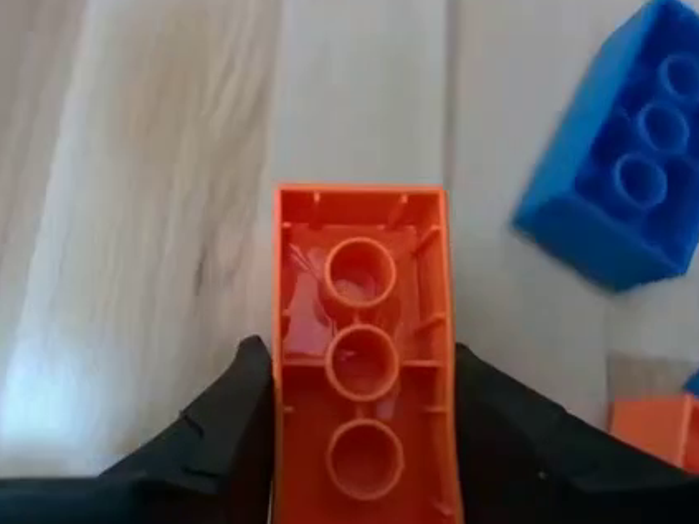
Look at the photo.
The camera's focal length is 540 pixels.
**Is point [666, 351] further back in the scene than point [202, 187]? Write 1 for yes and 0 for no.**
1

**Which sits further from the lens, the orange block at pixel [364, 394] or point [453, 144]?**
point [453, 144]

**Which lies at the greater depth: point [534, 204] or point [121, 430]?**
point [534, 204]

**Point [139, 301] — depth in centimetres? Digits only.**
10.0

